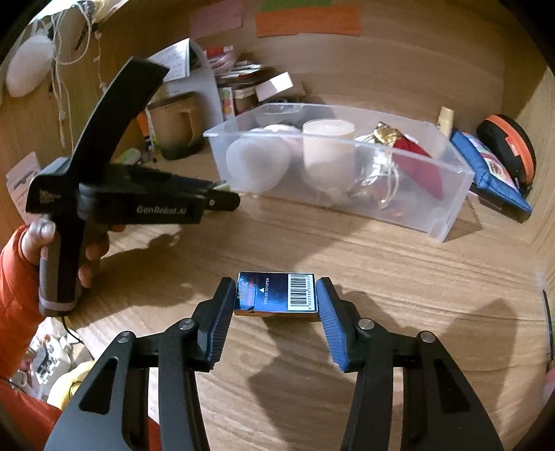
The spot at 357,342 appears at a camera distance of 7 centimetres.
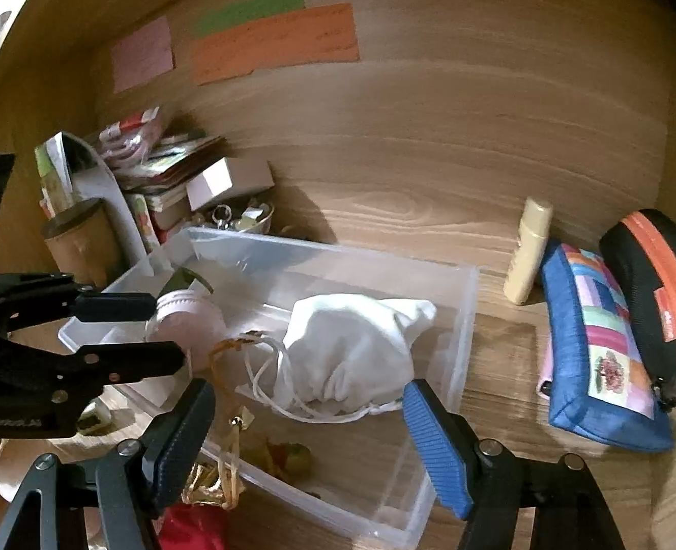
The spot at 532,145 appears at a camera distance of 23 centimetres.
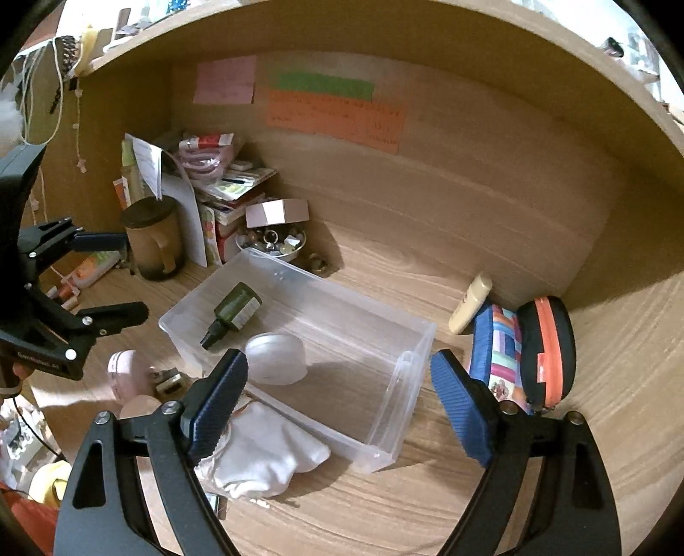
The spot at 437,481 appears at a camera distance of 21 centimetres.
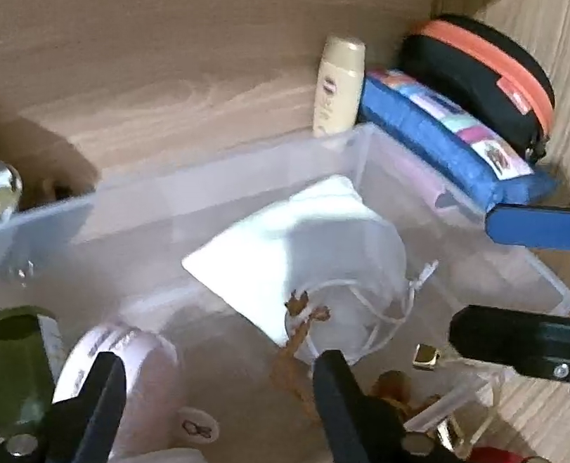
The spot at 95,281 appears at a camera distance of 22 centimetres.
